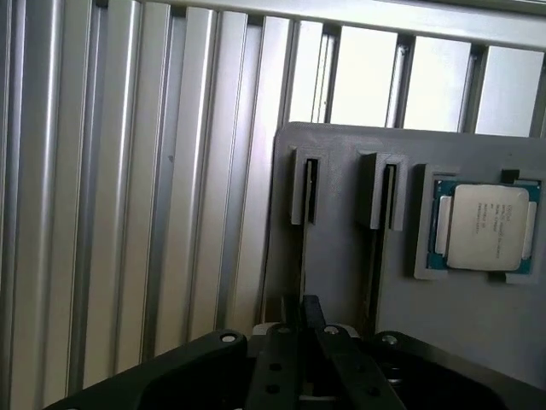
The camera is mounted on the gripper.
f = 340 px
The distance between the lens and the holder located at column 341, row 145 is 17.4 cm.
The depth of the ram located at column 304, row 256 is 17.0 cm.
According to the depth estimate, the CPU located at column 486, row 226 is 16.4 cm from the camera.
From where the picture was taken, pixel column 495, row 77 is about 17.8 cm away.
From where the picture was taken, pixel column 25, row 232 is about 18.1 cm away.
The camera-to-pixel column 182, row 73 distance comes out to 17.6 cm.
